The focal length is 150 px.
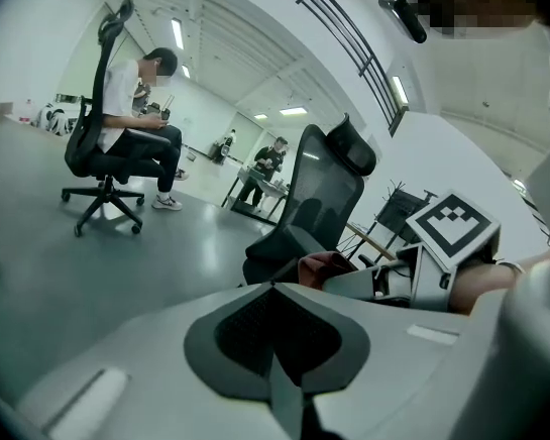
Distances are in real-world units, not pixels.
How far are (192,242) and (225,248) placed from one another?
288 millimetres

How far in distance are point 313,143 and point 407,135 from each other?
3.47 metres

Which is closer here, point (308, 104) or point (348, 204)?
point (348, 204)

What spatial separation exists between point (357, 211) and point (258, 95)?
403.6 cm

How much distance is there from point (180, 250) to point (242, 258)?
20.51 inches

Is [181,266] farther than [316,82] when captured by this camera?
No

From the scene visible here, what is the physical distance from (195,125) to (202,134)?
45.9 cm

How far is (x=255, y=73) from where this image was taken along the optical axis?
2502mm

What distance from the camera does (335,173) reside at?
63.9 centimetres

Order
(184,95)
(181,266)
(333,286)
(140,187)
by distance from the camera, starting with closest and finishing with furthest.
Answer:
(333,286), (181,266), (140,187), (184,95)

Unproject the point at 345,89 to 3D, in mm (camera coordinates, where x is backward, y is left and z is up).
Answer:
(-1624, -1025, 1850)

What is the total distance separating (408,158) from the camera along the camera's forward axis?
87.97 inches

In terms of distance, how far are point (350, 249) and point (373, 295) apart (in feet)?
9.38

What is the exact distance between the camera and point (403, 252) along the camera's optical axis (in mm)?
109

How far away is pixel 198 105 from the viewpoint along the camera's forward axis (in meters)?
4.54

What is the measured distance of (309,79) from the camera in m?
2.05

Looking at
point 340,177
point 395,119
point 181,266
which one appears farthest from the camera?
point 395,119

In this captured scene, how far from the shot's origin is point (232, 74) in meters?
2.85

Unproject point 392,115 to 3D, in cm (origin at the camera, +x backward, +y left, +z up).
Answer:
(-246.6, -264.3, 228.9)

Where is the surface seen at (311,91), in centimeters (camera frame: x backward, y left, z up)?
(-237.6, -73.1, 252.2)

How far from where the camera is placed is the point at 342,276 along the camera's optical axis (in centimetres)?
16.0

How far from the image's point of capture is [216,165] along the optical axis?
17.302ft

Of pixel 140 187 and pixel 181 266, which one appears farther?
pixel 140 187
